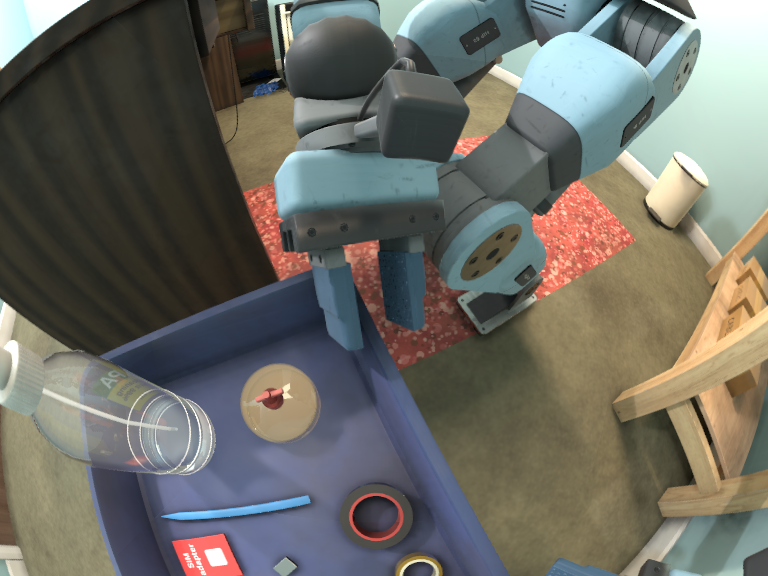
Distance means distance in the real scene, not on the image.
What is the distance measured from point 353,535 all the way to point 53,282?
503mm

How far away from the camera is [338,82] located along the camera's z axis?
0.141m

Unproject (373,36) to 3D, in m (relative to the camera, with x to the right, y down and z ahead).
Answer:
(-0.006, -0.147, 0.131)

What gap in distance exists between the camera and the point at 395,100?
0.231 feet

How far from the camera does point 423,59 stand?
16.23 inches

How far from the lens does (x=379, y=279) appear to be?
0.838 m

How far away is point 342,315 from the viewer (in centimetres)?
16.6

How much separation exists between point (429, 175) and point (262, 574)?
32.5 cm

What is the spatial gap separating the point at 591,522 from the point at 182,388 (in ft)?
3.014

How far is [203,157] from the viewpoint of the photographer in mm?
267

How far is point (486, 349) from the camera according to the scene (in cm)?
73.4

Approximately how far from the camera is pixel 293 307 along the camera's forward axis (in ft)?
0.790

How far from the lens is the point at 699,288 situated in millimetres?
876

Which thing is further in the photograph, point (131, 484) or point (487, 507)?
point (487, 507)

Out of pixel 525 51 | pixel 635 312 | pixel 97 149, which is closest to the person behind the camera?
pixel 97 149

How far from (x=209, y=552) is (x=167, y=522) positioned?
5.0 cm

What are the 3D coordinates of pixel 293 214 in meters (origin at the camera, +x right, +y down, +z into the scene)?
(-0.048, -0.039, 0.150)

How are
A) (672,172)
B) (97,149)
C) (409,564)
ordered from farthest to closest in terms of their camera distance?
1. (672,172)
2. (97,149)
3. (409,564)

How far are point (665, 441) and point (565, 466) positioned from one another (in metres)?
0.438

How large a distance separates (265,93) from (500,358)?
6.716ft

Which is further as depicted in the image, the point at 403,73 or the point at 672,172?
the point at 672,172

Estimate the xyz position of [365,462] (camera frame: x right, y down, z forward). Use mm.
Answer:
(-14, 137, 206)

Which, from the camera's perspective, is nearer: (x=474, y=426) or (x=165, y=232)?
(x=165, y=232)
